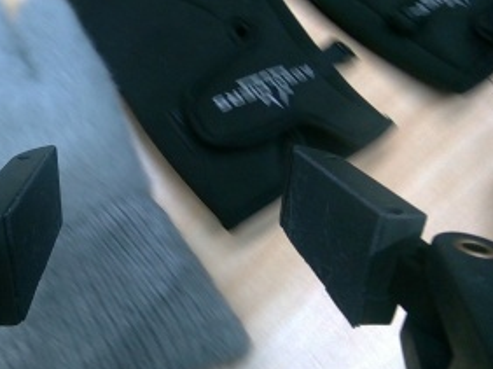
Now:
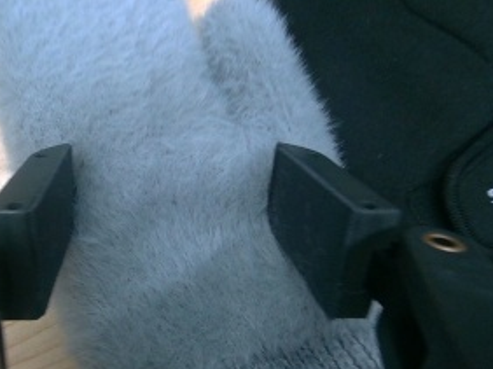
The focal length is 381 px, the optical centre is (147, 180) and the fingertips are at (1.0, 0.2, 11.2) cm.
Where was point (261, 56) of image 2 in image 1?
[55, 36]
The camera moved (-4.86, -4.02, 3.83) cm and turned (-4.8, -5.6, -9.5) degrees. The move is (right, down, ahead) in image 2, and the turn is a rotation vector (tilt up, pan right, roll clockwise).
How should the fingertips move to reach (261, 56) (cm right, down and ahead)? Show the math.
Same point in image 1: (55, 36)
Lens distortion: small
With the camera's turn undone = (55, 36) rotated by (4.8, 5.6, 9.5) degrees = (119, -10)
Shift in x = 119 - 261 = -142 px
Pixels from centre = 119 - 147 = -28 px
Depth = (focal length × move right - pixels from centre × move ahead) / shift = (381 × (-4.86) - (-28) × 3.83) / (-142) = (-1851.66 - (-107.24)) / (-142) = -1744.42 / (-142) = 12.3 cm
Right of the camera = (x - centre x) × depth / focal length = (261 - 147) × 12.3 / 381 = 3.7 cm
Down from the camera = (y - centre y) × depth / focal length = (56 - 180) × 12.3 / 381 = -4.0 cm
Offset = (right, down, depth) - fingertips = (3.7, -4.0, 12.3) - (1.0, 0.2, 11.2) = (2.7, -4.2, 1.1) cm
If I closed now, would that point be between the fingertips? no
